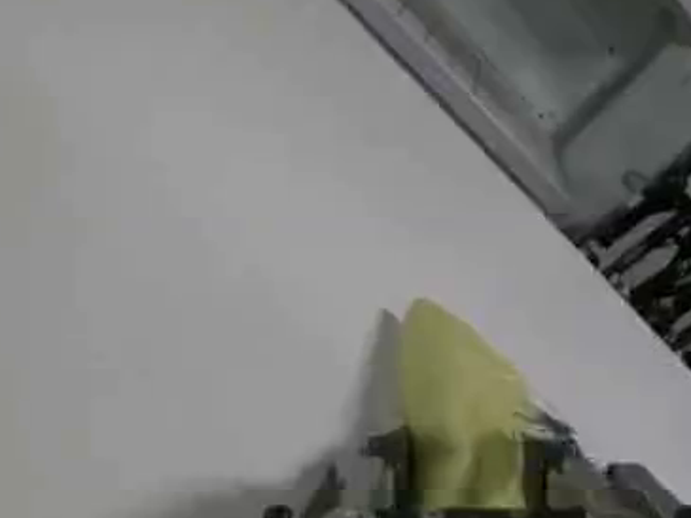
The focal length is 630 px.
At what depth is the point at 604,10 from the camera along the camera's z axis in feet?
4.10

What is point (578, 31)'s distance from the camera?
127.7 cm

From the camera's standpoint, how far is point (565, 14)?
1268mm

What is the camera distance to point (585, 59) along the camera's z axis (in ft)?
4.24

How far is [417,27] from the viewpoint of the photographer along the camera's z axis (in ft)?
3.16

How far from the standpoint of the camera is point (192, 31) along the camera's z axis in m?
0.31

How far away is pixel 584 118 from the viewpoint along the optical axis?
1.20 metres
